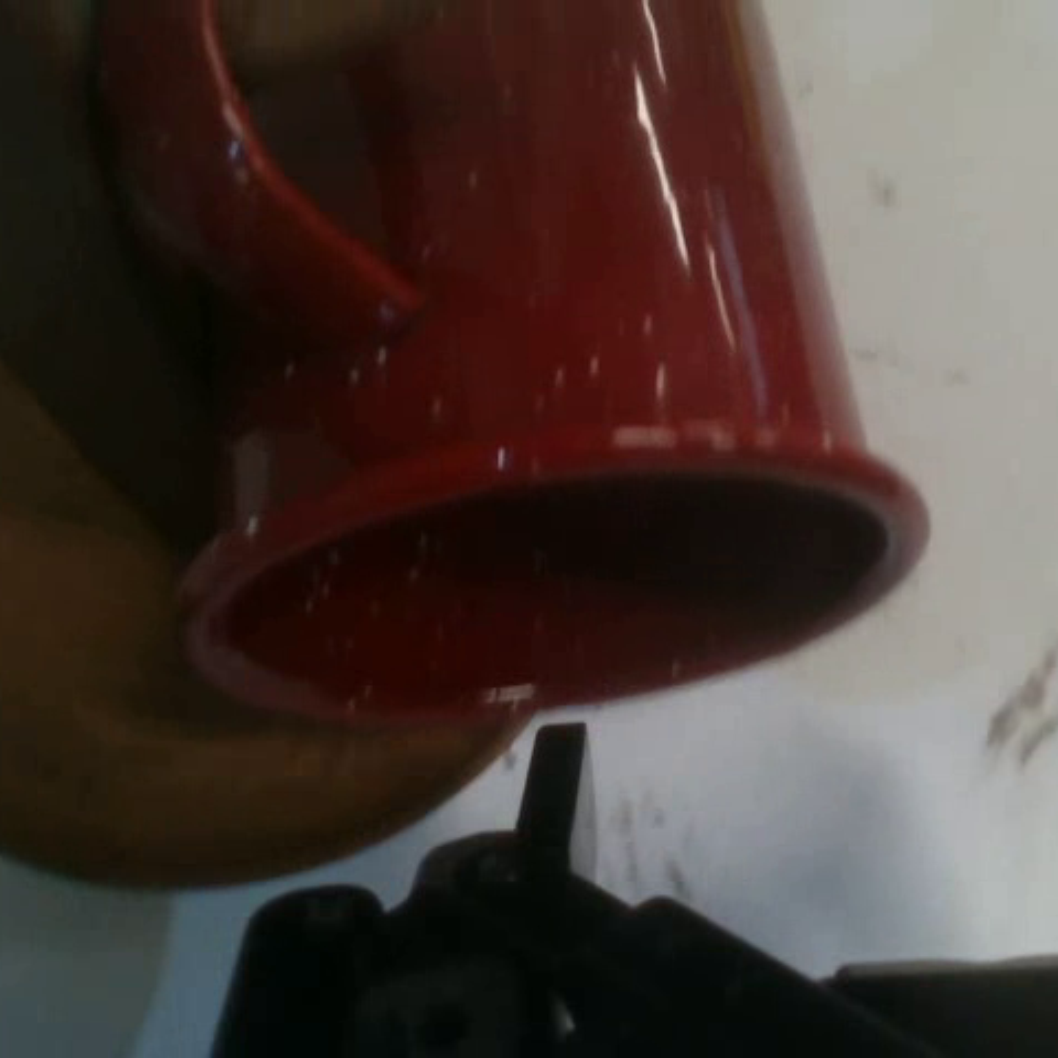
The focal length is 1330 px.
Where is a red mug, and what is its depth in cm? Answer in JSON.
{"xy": [545, 461], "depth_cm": 13.5}
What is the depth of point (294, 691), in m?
0.196
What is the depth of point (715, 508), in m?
0.219
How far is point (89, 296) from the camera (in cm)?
15.4
